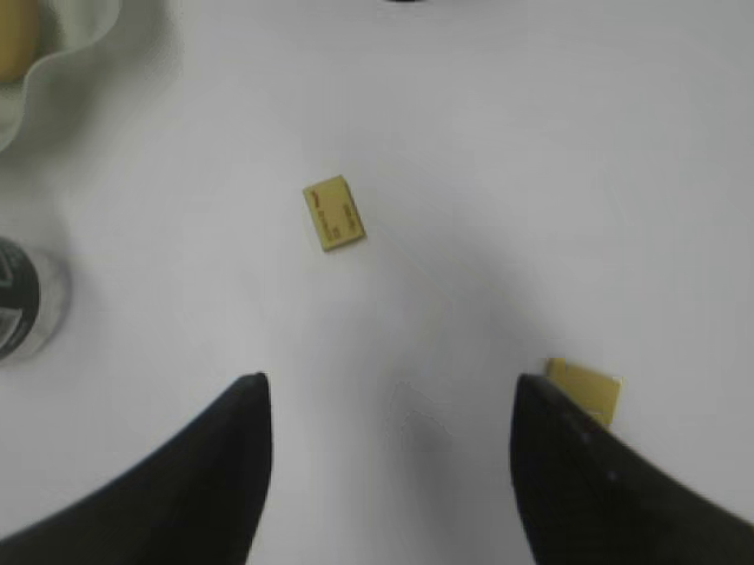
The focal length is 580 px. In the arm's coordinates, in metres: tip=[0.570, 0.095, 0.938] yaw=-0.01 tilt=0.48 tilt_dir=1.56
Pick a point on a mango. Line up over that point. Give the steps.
Mango: at (14, 40)
Spot straight below the gripper: (382, 365)
Error right in the picture: about -0.175 m
Error up in the picture: about 0.152 m
Picture right, in the arm's axes = (cos(yaw), sin(yaw)) = (cos(-0.01), sin(-0.01)) = (1.000, -0.010)
Picture up, in the arm's axes = (-sin(yaw), cos(yaw)) = (0.010, 1.000)
Move = error right * picture right + error up * picture up = -0.175 * (1.000, -0.010) + 0.152 * (0.010, 1.000) = (-0.173, 0.154) m
Target = tip + move = (0.570, 0.095) + (-0.173, 0.154) = (0.397, 0.249) m
Distance to move = sqrt((-0.173)^2 + 0.154^2) = 0.232 m
Lined up to begin with (within 0.02 m)? 0.232 >= 0.02, so no
